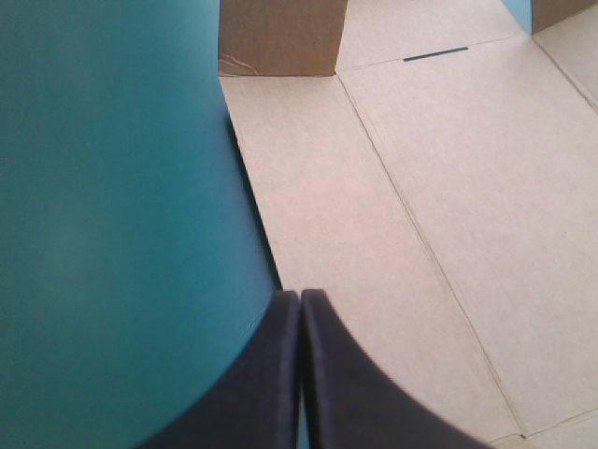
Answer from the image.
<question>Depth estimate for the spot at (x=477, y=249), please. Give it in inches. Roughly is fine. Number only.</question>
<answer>10</answer>
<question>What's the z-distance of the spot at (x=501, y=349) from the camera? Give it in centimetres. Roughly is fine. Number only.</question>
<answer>23</answer>
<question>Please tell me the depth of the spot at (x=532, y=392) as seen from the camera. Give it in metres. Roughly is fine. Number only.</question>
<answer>0.22</answer>
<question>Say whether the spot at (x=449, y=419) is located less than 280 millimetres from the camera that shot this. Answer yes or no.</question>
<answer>Yes.</answer>
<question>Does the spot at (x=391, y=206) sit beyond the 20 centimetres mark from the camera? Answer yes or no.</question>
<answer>Yes.</answer>
